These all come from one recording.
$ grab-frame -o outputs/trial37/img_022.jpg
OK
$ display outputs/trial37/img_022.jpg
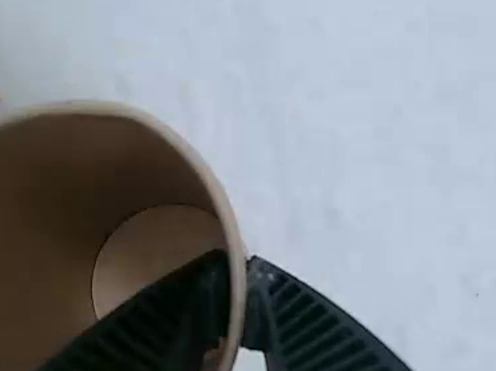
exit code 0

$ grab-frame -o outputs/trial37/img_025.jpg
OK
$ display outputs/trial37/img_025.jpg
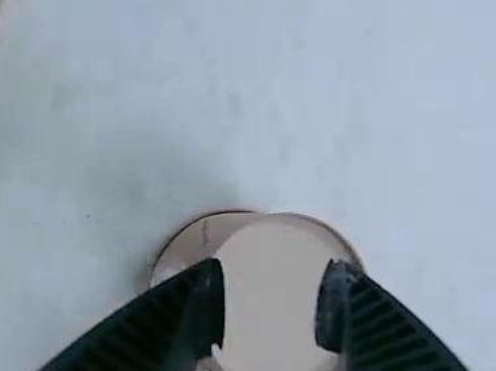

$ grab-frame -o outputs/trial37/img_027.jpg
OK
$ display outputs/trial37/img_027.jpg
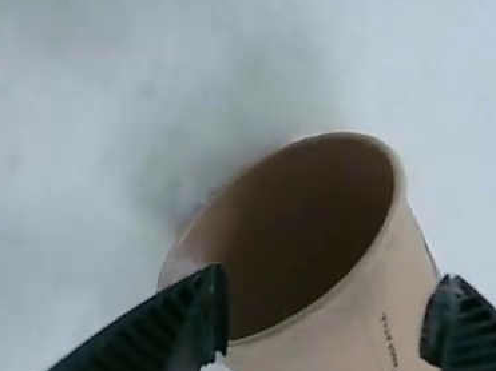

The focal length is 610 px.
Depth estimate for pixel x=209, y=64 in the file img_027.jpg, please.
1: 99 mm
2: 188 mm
2
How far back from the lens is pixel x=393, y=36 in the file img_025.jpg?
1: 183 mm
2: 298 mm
2
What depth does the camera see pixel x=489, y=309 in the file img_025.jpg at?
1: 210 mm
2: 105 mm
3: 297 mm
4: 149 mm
3
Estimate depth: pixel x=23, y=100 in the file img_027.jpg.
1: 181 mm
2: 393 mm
1
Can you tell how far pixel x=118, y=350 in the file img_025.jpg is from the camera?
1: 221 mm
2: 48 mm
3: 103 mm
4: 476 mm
3
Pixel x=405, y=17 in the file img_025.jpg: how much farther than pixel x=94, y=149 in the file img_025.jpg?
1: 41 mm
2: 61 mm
1
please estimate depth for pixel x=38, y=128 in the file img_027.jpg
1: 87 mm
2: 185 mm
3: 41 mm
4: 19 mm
2
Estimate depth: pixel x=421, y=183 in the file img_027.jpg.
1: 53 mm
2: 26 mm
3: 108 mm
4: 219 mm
4
